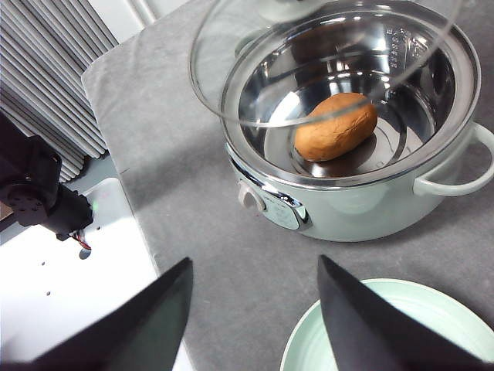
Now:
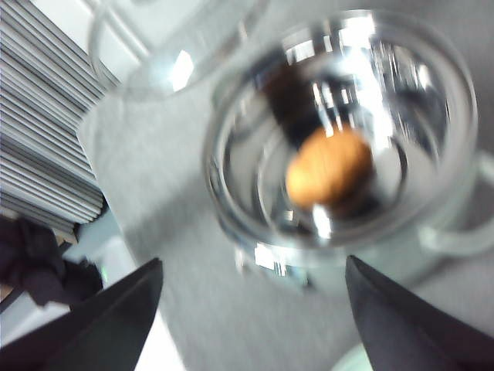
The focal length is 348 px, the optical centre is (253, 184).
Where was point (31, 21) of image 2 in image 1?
out of view
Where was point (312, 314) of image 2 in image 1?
[297, 258]
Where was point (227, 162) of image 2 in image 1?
[243, 105]
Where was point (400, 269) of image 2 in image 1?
[388, 212]
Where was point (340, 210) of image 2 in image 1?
[337, 166]
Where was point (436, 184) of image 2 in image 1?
[433, 134]
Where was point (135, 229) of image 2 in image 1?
[132, 172]
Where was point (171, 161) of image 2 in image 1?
[177, 114]
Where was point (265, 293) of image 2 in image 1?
[255, 237]
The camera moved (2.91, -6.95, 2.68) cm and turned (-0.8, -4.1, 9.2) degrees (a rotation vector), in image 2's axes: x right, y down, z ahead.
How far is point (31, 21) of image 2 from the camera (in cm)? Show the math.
Match in image 1: out of view, so can't triangulate
Depth ≈ 112.3 cm
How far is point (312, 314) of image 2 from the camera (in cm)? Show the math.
Match in image 1: (297, 258)
Lens distortion: small
Without the rotation = (297, 258) rotated by (0.8, 4.1, -9.2) degrees = (333, 244)
Parallax in y = 244 - 314 = -70 px
Pixels from centre = 244 - 184 = 60 px
Depth = (focal length * move down - pixels from centre * move ahead) / parallax = (348 * (-6.95) - 60 * 2.68) / (-70) = (-2418.6 - 160.8) / (-70) = -2579.4 / (-70) = 36.8 cm
